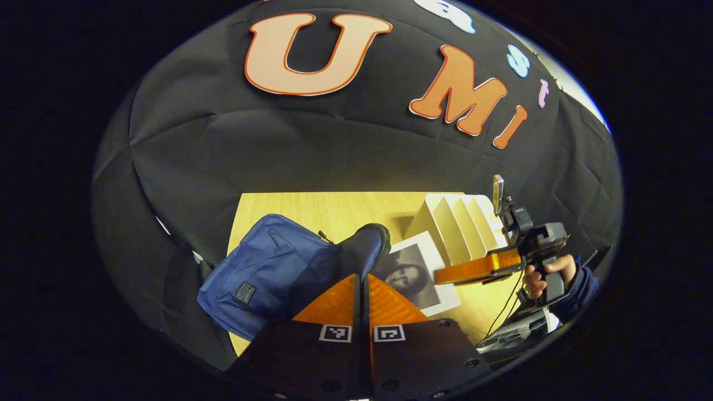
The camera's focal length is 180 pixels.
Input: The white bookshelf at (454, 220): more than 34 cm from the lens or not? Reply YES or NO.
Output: YES.
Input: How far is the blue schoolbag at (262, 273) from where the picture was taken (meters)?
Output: 0.298 m.
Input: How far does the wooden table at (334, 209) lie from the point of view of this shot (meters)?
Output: 0.637 m.
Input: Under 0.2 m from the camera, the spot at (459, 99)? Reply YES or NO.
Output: NO.
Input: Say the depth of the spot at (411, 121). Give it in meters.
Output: 0.472 m.
